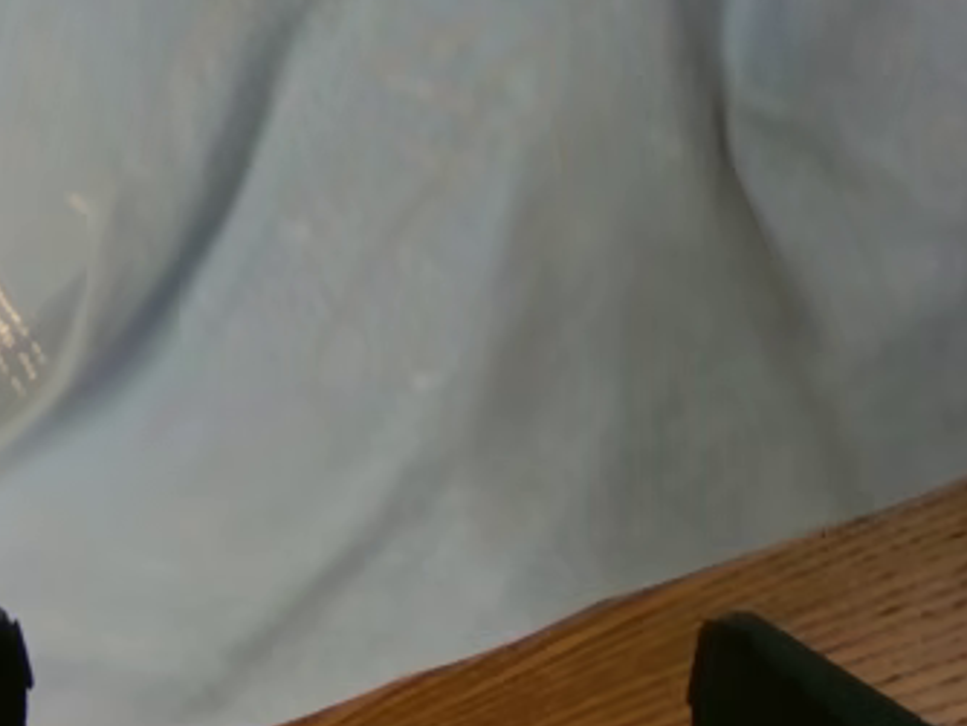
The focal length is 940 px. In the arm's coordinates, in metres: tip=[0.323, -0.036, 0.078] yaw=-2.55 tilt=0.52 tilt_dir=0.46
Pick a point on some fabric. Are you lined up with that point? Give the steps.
Fabric: at (259, 232)
Where the gripper would land: (606, 356)
Offset right in the image ~ -0.075 m
Offset up in the image ~ 0.012 m
Image right, in the arm's axes = (cos(yaw), sin(yaw)) = (cos(-2.55), sin(-2.55)) = (-0.830, -0.558)
Image up, in the arm's axes = (-sin(yaw), cos(yaw)) = (0.558, -0.830)
Move = offset right * image right + offset up * image up = -0.075 * (-0.830, -0.558) + 0.012 * (0.558, -0.830) = (0.069, 0.032) m
New position = tip + move = (0.323, -0.036) + (0.069, 0.032) = (0.392, -0.004) m
Distance to move = sqrt(0.069**2 + 0.032**2) = 0.076 m
Lined up (within 0.02 m)? 0.076 >= 0.02, so no
